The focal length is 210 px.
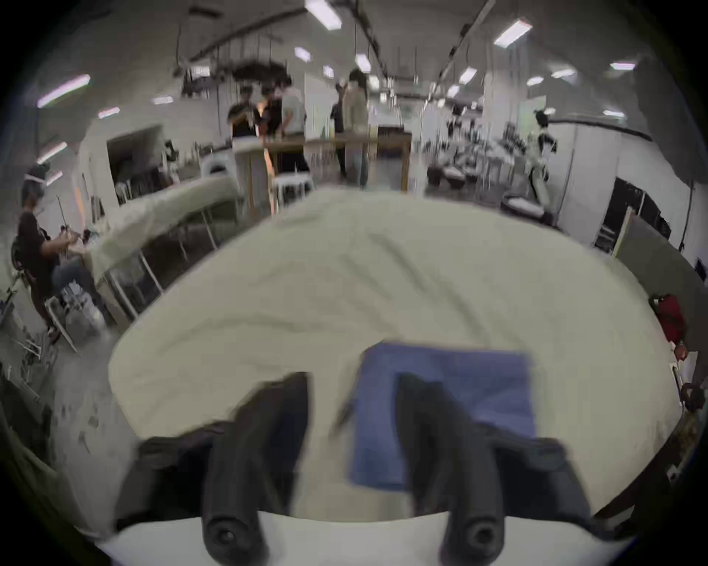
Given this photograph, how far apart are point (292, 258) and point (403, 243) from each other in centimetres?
28.9

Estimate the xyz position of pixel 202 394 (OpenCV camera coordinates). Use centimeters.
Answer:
(-20.4, 14.9, 20.8)

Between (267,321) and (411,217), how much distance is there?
60.6 centimetres

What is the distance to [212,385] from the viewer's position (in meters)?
0.222

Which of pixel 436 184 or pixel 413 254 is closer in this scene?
pixel 413 254

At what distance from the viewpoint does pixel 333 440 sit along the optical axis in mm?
186

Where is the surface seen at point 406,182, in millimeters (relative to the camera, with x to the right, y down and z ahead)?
(451, -887, 1658)

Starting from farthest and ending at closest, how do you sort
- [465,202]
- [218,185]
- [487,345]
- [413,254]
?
[465,202] → [218,185] → [413,254] → [487,345]

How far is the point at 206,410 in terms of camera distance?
0.192 m

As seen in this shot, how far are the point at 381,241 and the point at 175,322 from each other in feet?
1.695

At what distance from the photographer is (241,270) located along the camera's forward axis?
441mm

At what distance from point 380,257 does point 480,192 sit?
14.114 ft

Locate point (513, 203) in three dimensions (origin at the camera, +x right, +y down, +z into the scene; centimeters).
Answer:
(191.3, -97.4, 193.8)

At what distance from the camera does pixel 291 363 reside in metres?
0.262

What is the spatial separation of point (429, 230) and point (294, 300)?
1.575 ft

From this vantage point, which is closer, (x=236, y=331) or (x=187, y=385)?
(x=187, y=385)

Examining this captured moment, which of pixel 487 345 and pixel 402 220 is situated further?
pixel 402 220

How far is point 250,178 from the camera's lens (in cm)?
191.8

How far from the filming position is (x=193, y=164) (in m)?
1.927

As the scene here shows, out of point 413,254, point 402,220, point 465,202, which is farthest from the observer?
point 465,202

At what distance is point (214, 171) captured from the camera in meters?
1.808

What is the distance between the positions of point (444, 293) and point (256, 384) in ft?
1.156

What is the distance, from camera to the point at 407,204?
84.9 centimetres
